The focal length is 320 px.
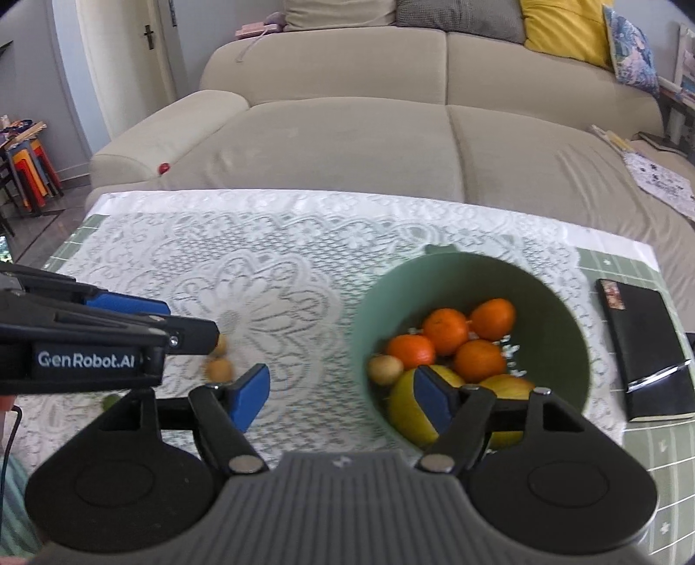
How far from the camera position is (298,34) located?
939 mm

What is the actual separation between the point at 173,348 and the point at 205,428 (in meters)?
0.075

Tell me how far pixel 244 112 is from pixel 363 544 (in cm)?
119.2

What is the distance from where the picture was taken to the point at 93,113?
151.7cm

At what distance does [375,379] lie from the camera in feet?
0.828

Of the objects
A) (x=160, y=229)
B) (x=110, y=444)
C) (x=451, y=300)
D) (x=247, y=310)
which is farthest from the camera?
(x=160, y=229)

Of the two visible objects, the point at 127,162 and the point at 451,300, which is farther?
the point at 127,162

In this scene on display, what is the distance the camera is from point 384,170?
0.586m

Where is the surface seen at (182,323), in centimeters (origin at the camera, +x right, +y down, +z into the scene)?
(-7.4, 1.4, 13.7)

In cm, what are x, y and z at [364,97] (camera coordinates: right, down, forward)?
(7.7, -67.3, 98.2)

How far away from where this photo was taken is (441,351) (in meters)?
0.285

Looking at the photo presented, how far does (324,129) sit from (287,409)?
67.9 centimetres

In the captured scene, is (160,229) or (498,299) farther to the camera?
(160,229)

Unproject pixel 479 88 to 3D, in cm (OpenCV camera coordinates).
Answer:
(47.2, -70.0, 88.8)

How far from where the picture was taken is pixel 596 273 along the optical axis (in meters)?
0.368

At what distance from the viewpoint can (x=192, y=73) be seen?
1.239m

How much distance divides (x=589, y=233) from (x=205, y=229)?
643 mm

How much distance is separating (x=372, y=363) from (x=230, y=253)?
280mm

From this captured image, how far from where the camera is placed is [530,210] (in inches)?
19.49

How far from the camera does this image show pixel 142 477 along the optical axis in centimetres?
4.6

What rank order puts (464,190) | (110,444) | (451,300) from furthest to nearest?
(464,190)
(451,300)
(110,444)

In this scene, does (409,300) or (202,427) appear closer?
(202,427)

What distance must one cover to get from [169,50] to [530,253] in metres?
3.134
